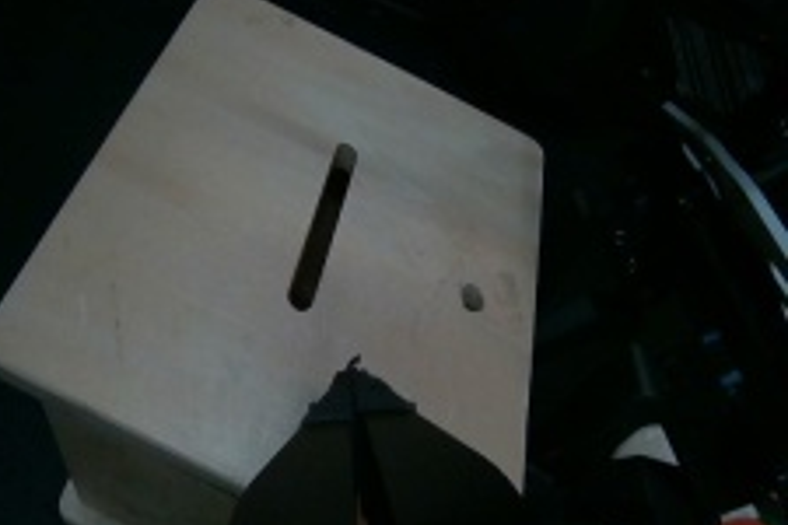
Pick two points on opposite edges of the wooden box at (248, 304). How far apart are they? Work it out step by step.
True size ≈ 14.4 cm
Edges: (65, 208), (524, 449)
Apparent size = √((524 − 65)² + (449 − 208)²) = 518 px
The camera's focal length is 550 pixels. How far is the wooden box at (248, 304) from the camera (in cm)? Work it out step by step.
Depth = focal length × true size / apparent size = 550 × 14.4 / 518 = 15.3 cm
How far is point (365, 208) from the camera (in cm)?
18.6
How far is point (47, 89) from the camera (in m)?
0.32
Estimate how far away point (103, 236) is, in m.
0.16
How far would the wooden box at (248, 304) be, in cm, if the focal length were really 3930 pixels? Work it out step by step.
Depth = focal length × true size / apparent size = 3930 × 14.4 / 518 = 109.3 cm
